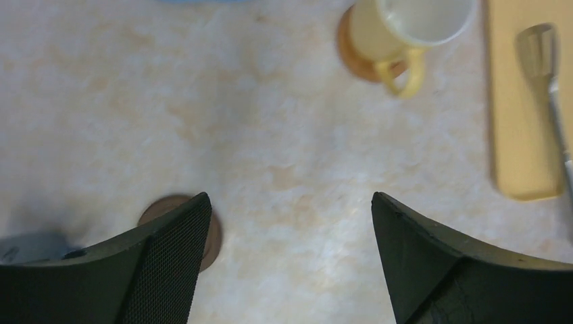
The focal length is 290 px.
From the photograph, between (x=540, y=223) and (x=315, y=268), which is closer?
(x=315, y=268)

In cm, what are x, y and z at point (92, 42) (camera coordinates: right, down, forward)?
(-19.8, -11.9, 28.7)

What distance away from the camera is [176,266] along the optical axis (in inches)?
4.08

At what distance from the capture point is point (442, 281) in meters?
0.08

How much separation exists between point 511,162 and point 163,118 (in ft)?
1.33

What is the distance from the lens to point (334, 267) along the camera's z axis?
0.34 m

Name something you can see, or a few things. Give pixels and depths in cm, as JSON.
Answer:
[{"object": "yellow mug", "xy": [405, 28], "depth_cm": 21.9}, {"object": "bare coaster", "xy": [215, 236], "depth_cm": 31.5}]

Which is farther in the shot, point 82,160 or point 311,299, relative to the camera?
point 311,299

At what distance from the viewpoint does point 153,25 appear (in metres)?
0.29

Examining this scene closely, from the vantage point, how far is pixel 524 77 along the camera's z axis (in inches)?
13.47

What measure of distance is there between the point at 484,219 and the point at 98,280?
0.41 meters

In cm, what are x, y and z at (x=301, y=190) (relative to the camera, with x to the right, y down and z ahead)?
(1.1, 3.2, 32.6)

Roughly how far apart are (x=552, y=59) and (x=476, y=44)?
8.2 cm

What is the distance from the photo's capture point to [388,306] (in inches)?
13.88

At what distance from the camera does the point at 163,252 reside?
0.09m

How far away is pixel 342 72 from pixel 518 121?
0.737 ft

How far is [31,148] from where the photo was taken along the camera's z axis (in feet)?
0.95

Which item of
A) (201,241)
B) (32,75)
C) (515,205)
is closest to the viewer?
(201,241)
